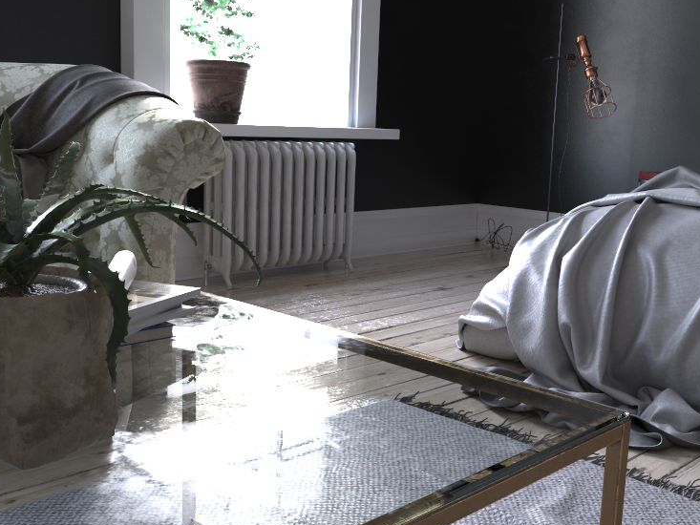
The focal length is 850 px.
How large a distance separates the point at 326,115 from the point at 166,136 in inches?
122

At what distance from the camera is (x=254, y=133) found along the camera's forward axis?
4863mm

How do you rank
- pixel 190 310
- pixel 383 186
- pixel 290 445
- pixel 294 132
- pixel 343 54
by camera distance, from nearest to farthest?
pixel 290 445 < pixel 190 310 < pixel 294 132 < pixel 343 54 < pixel 383 186

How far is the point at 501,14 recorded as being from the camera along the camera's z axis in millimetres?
6601

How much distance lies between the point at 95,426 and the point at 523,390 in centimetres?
62

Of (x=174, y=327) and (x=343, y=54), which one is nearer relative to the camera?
(x=174, y=327)

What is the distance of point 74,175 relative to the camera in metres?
3.16

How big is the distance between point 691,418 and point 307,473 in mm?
2047

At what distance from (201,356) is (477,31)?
18.8 ft

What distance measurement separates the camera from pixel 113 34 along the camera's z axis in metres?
4.49

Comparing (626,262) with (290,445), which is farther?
(626,262)

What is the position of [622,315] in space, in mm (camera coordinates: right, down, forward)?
(971, 189, 2995)

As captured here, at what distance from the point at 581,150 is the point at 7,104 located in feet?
13.9

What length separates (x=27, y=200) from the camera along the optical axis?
3.75ft

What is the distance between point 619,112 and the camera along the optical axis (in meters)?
5.97

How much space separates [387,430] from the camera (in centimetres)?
109

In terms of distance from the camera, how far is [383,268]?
220 inches

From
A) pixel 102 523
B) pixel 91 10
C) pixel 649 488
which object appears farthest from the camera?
pixel 91 10

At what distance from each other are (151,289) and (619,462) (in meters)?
0.84

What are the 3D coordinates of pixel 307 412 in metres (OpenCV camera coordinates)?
(-0.06, 0.20, 1.14)

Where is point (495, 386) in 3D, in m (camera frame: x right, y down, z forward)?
(0.22, 0.19, 1.28)

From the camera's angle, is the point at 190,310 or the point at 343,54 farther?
the point at 343,54

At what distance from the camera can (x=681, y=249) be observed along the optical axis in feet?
9.80
